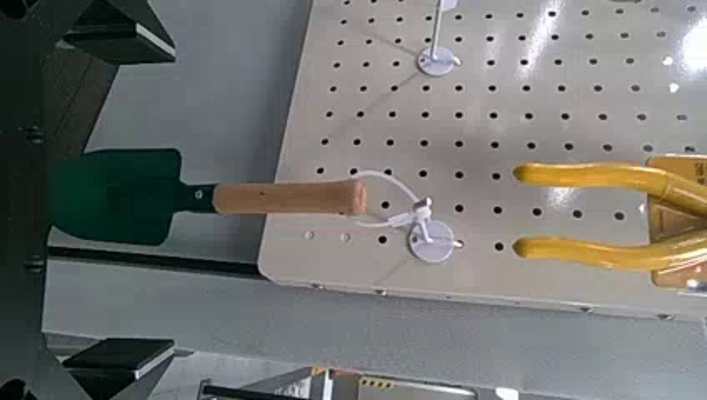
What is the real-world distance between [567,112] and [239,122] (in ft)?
1.041

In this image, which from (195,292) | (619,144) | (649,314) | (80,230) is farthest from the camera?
(195,292)

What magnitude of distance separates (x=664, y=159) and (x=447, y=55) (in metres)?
0.200

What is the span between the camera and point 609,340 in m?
0.264

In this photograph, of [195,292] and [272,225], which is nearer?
[272,225]

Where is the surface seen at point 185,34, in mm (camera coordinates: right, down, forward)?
(-214, -213, 452)

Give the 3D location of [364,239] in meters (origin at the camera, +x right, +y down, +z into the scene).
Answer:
(0.007, 0.029, 0.283)

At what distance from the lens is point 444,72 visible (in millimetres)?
330

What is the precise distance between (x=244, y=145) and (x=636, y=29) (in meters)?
0.386

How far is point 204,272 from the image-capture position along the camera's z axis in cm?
30.5

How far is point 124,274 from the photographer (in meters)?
0.342

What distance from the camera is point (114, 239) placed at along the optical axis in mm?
216

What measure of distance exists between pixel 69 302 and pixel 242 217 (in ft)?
0.598

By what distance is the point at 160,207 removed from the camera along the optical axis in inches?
8.50

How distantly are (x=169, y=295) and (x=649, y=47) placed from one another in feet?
1.579

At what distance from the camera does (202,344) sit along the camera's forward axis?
0.306 meters

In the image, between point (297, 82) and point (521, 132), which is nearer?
point (521, 132)

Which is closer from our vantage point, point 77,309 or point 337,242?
point 337,242

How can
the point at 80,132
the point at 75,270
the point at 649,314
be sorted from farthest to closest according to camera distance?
the point at 80,132, the point at 75,270, the point at 649,314

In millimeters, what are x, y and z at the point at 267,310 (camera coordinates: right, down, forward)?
(-75, 93, 308)

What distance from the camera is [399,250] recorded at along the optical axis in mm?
276

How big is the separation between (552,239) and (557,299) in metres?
0.093

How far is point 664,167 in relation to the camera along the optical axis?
0.617 ft
